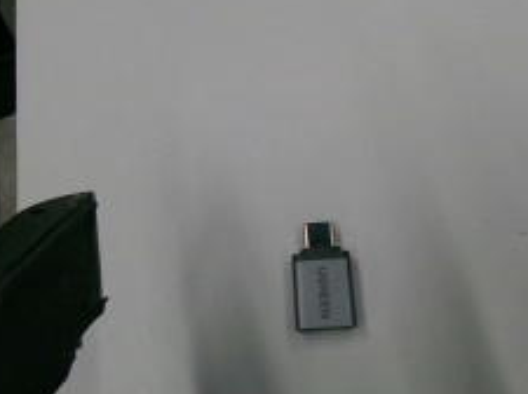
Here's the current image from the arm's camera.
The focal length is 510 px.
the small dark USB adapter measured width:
0.013 m.
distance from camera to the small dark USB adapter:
0.123 m.
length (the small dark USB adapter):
0.026 m.
